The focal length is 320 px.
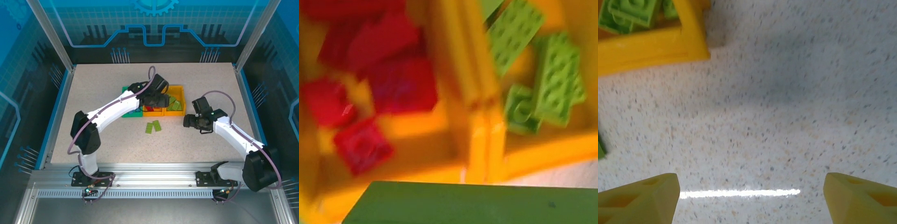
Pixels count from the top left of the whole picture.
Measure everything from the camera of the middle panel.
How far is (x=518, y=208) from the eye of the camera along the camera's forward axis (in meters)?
0.074

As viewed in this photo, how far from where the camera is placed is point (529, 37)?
255 mm

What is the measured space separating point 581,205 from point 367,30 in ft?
0.566

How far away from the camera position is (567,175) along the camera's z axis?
26.8 centimetres

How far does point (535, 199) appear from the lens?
0.255 ft

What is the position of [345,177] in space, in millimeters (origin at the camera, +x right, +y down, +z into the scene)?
(-73, 47, 235)

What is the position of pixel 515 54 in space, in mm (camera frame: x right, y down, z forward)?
(54, -45, 251)

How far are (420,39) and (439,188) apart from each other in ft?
0.509

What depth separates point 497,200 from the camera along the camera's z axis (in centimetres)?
7.8

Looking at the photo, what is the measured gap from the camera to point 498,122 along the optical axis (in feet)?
0.609

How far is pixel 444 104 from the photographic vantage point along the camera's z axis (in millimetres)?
261

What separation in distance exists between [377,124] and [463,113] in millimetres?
85

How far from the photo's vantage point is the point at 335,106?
8.75 inches

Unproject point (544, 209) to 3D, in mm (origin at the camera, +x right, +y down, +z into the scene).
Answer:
(23, 24, 74)

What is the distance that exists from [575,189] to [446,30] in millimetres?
139

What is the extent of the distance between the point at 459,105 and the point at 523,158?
0.198 ft

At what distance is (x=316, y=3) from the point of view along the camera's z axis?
0.709ft

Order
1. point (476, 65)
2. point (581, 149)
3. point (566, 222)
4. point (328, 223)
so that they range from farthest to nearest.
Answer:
point (581, 149)
point (328, 223)
point (476, 65)
point (566, 222)

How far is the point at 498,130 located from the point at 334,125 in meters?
0.115

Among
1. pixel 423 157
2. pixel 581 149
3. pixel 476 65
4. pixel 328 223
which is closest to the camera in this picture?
pixel 476 65

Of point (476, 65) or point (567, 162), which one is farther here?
point (567, 162)

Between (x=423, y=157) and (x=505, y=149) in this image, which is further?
(x=423, y=157)

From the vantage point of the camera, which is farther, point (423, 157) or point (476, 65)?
point (423, 157)
